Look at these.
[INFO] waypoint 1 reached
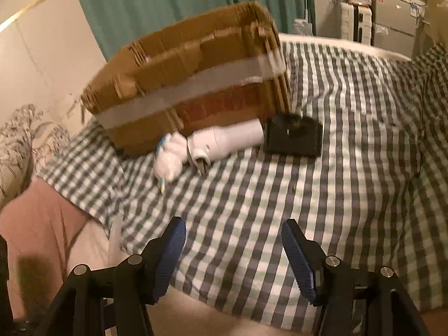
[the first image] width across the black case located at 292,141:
5 cm
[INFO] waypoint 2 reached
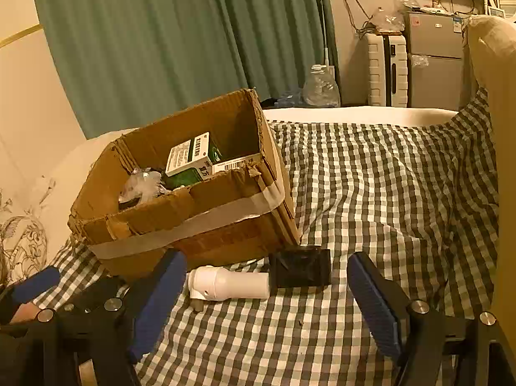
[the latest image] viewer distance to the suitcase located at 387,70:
145 cm
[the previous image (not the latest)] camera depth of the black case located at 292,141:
23 cm
